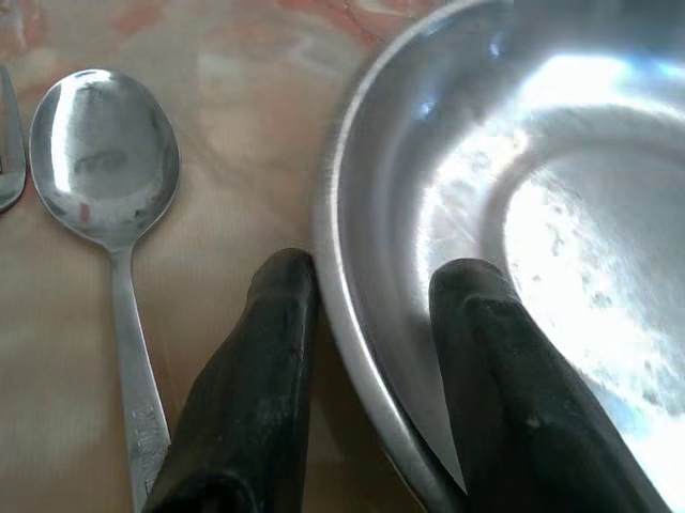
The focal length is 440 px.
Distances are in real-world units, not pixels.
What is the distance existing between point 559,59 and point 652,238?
64 mm

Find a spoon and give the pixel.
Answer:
[107, 204]

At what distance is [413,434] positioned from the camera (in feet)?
0.232

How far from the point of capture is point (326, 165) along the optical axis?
0.307 feet

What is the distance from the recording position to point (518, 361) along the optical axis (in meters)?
0.063

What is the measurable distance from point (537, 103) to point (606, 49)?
0.029 meters

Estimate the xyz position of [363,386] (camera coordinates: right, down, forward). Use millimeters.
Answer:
(3, 22, 75)

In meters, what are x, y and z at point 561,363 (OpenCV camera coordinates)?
(0.031, 0.015, 0.063)

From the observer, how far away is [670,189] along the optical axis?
0.138 metres

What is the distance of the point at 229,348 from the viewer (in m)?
0.067

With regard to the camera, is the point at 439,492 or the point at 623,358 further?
the point at 623,358

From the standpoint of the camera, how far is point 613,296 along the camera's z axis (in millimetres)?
118

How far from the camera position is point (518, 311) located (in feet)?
0.239

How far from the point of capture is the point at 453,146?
133mm

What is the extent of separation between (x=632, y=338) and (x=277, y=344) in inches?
3.80

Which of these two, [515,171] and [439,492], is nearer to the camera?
[439,492]

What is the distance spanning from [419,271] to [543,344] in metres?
0.051
